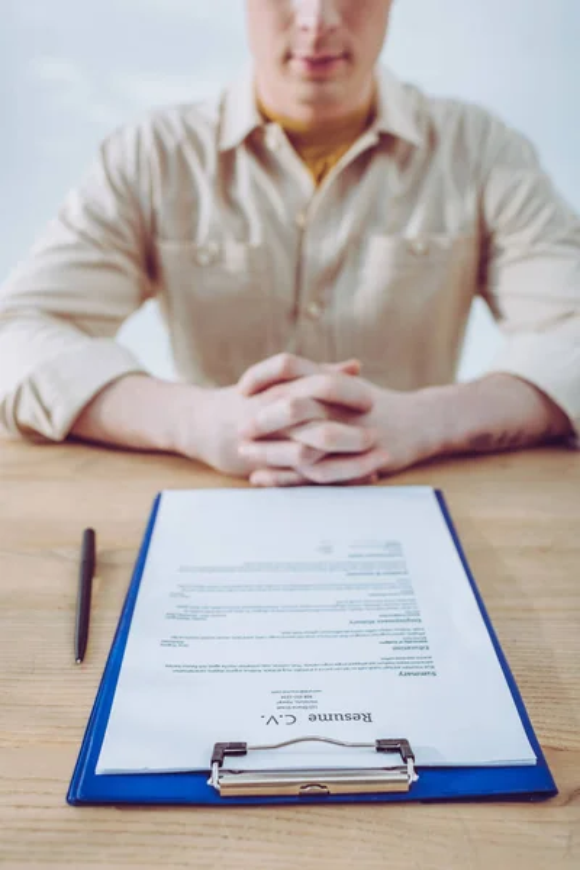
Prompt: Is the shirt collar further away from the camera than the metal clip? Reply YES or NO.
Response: YES

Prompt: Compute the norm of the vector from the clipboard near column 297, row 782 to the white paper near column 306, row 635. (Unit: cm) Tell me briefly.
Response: About 10.6 cm, straight-line.

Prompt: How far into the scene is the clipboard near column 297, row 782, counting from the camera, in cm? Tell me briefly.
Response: 48.9 cm.

